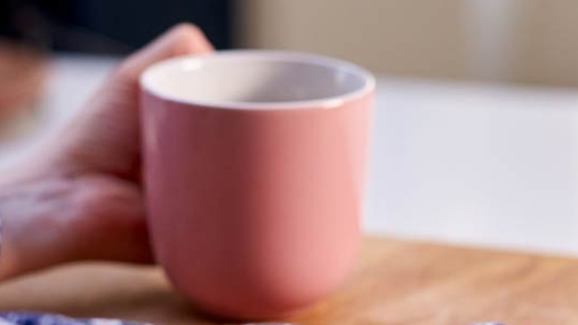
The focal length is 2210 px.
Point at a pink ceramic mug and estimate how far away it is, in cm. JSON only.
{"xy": [254, 176], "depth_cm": 81.1}
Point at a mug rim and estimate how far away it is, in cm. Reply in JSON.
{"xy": [264, 57], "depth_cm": 88.0}
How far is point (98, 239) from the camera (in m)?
0.902
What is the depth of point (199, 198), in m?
0.820
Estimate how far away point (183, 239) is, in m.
0.835
